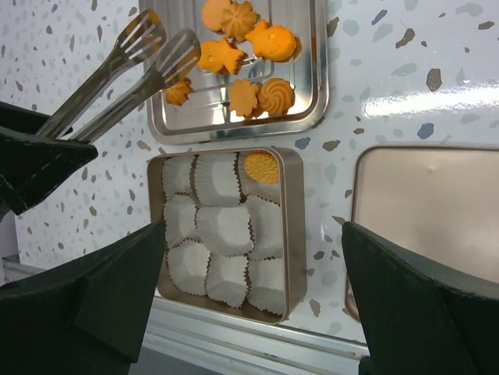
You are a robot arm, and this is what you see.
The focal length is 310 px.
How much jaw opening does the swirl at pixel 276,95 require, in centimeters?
My estimate is 3.9 cm.
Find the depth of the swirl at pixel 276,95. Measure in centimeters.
Somewhere near 33.4 cm.
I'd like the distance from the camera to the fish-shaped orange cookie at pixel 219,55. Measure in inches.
The camera is 14.2 in from the fish-shaped orange cookie at pixel 219,55.
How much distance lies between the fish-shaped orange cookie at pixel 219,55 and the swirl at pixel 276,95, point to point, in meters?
They're about 0.091 m apart.
